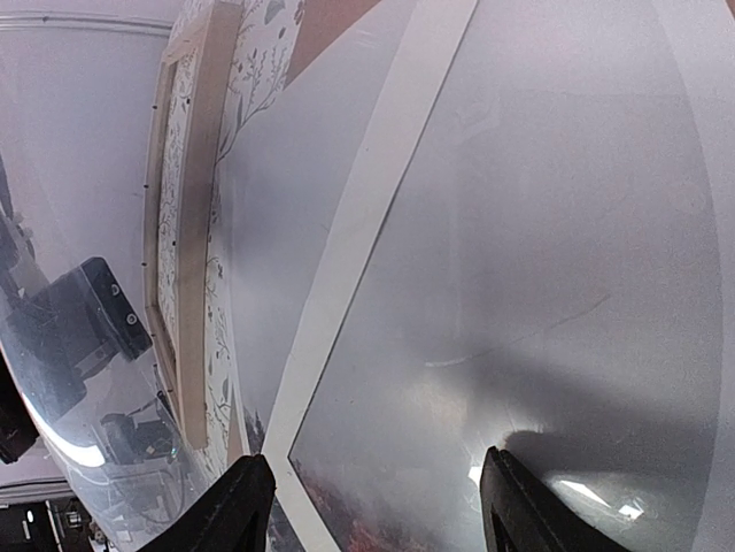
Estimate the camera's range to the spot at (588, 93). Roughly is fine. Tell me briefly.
Around 72mm.
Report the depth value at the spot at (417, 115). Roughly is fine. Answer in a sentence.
It's roughly 115mm from the lens.
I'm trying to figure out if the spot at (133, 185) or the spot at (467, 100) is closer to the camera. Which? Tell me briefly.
The spot at (467, 100).
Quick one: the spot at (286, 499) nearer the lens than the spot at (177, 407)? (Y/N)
Y
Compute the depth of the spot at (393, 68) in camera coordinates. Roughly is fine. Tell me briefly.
Somewhere near 121mm.
